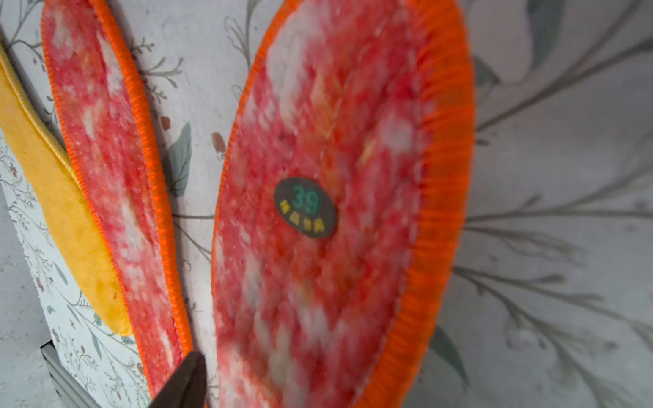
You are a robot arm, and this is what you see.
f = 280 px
What's the range from the camera to the red-speckled insole located at 331,173? Tell me briefly.

Roughly 6.6cm.

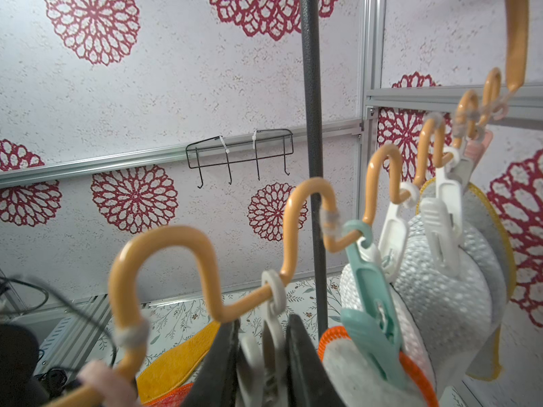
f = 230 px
What's the range from the camera to the surface at 206,22? Tell me briefly.

Roughly 45.6cm.

